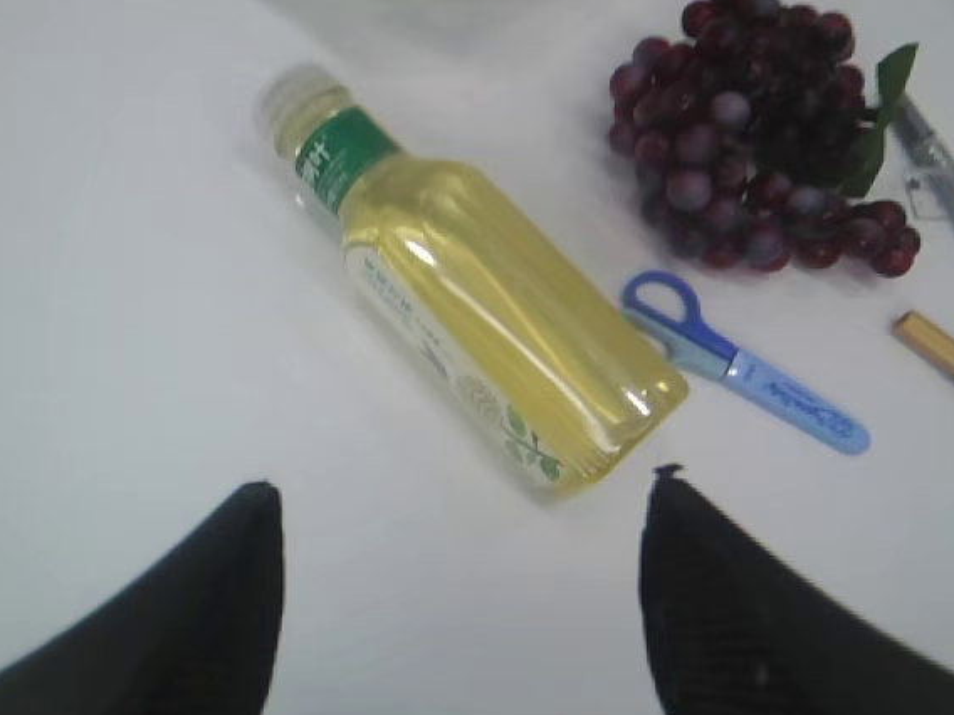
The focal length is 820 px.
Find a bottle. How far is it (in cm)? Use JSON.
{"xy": [553, 373], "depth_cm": 29.4}
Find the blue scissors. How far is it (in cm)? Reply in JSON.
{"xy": [694, 344], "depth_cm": 36.3}
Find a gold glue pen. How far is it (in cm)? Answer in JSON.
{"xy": [922, 336], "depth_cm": 37.7}
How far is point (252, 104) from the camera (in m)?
0.38
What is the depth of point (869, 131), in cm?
38.0
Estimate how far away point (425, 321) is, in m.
0.31
